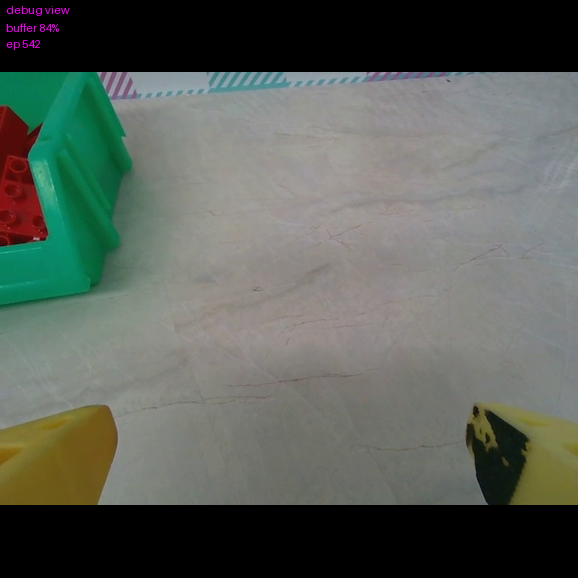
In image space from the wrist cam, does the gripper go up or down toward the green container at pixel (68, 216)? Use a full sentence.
For the fingers to point right at the green container at pixel (68, 216), the wrist-cam view says move up.
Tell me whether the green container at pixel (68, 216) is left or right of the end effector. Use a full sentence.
To center on the green container at pixel (68, 216), the arm must translate left.
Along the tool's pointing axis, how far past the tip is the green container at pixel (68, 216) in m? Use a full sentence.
The approach-axis offset between the TCP and the green container at pixel (68, 216) is 0.105 m.
